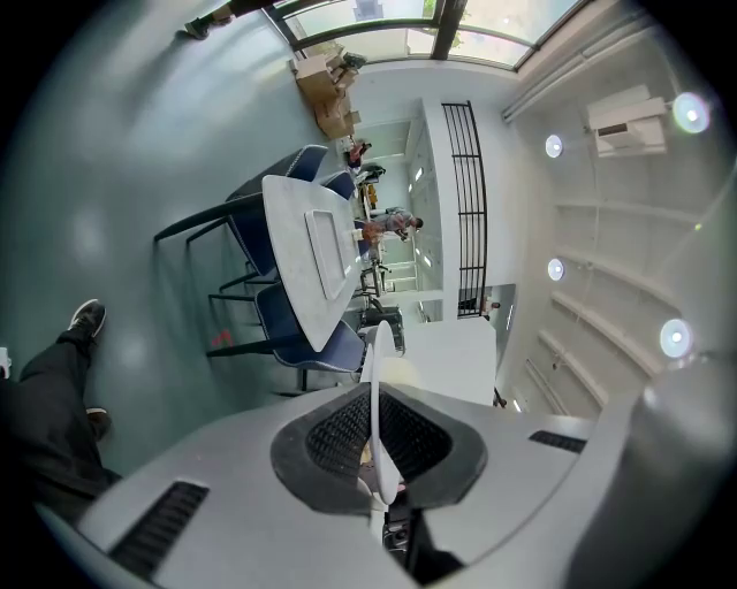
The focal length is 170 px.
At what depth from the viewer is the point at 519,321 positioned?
4632 millimetres

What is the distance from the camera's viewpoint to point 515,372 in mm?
5404

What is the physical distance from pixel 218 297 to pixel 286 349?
1.558ft

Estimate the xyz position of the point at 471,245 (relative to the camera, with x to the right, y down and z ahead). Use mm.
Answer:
(2672, -1403, 4157)

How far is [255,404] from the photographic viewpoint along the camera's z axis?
3.190 ft

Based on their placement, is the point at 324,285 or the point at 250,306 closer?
the point at 324,285

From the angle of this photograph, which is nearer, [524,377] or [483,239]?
[483,239]

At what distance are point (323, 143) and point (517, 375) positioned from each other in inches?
380.28

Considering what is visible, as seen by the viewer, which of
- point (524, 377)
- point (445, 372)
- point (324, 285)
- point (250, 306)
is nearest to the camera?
point (324, 285)

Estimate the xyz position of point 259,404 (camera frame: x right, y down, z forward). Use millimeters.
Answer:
(-802, 768, 1014)

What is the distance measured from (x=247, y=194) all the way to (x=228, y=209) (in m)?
0.083

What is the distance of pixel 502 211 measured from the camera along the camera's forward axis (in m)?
3.655

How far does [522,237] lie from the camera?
379.2 cm

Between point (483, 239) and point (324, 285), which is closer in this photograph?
point (324, 285)

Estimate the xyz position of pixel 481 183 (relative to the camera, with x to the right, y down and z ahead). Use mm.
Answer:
(2790, -2898, 3479)

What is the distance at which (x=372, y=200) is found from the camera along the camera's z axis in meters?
6.726

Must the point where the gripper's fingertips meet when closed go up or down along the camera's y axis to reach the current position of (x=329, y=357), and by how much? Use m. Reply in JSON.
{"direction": "down", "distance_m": 0.245}

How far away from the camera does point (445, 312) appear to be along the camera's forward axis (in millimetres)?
4873

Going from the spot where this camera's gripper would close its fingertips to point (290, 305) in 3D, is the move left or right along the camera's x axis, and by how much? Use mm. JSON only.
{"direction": "left", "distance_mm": 247}

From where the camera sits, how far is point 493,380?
2869 mm

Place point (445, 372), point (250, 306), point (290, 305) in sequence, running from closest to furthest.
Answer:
point (290, 305)
point (250, 306)
point (445, 372)

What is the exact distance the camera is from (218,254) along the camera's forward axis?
83.9 centimetres

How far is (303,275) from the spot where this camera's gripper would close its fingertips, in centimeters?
52.4

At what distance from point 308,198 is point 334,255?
0.991ft

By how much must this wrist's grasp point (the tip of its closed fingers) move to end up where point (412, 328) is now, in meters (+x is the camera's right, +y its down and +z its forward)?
(1.148, 0.788, 4.593)

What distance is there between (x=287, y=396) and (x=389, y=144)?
25.011ft

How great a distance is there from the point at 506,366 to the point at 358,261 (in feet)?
23.371
